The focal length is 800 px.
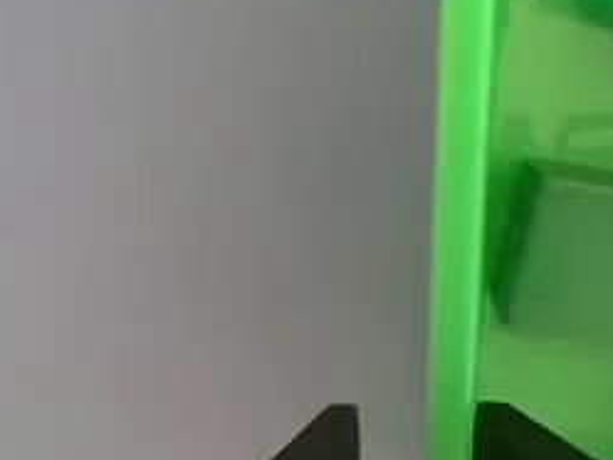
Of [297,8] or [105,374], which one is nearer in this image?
[297,8]

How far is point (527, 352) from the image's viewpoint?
134 mm

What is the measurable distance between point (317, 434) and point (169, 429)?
7.3 cm

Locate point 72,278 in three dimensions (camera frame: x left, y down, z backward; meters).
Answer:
(0.042, 0.009, -0.146)

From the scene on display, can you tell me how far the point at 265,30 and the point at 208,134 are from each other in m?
0.02

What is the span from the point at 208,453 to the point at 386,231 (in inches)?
2.28

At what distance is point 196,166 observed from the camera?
14.0 centimetres

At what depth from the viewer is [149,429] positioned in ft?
0.51

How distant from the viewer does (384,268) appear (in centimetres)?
14.6

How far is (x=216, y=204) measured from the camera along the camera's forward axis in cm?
14.2

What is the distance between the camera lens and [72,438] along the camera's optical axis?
0.515ft

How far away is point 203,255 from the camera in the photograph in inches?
5.72

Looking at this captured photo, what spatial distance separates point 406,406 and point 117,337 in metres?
0.06

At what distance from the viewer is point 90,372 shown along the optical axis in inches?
6.00

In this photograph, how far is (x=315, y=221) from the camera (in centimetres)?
14.3

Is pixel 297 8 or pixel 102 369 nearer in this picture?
pixel 297 8

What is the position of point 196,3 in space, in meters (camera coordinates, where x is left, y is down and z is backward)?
(0.017, -0.036, -0.132)

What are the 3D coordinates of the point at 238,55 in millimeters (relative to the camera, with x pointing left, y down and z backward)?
(11, -28, -135)

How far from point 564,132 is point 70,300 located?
9.1cm
